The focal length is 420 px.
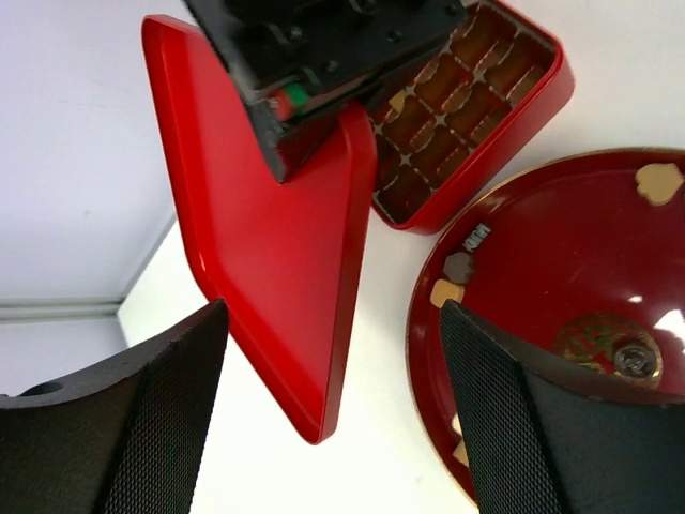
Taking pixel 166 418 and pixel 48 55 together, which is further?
pixel 48 55

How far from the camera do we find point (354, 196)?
0.131m

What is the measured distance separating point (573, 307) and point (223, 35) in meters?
0.317

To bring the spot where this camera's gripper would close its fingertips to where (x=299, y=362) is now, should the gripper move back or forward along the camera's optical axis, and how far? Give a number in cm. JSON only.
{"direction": "forward", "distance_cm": 9.1}

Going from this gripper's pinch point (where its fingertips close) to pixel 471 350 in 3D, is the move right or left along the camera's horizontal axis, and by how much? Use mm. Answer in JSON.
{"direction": "right", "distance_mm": 38}

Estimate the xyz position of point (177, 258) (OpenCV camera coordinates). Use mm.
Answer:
(-257, -1, 647)

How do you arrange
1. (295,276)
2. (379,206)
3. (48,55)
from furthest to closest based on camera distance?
(48,55)
(379,206)
(295,276)

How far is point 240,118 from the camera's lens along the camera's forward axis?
0.648 feet

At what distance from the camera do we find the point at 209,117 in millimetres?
228

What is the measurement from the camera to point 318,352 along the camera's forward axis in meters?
0.215

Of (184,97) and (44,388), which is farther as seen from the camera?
(184,97)

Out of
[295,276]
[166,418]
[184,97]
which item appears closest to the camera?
[166,418]

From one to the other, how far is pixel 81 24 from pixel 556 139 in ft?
1.499

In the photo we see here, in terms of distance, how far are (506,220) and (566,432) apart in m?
0.306

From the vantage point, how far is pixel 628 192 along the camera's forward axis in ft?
0.982

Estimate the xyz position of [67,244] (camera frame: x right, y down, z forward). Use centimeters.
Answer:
(-40.8, -2.2, 61.5)

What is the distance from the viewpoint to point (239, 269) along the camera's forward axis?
0.282m

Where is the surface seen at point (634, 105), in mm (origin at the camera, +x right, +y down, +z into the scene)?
(212, -112, 303)

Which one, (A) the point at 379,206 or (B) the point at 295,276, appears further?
(A) the point at 379,206

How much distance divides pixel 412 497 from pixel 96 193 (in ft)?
1.781

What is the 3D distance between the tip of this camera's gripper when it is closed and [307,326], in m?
0.070

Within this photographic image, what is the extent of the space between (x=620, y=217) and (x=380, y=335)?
230mm

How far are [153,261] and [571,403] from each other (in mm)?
713

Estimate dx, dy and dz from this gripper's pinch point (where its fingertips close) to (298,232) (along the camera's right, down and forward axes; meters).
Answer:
(-0.017, -0.030, 0.042)

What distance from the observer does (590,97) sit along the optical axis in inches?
12.59

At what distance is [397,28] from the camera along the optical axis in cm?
10.0

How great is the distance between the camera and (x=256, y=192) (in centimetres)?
21.4
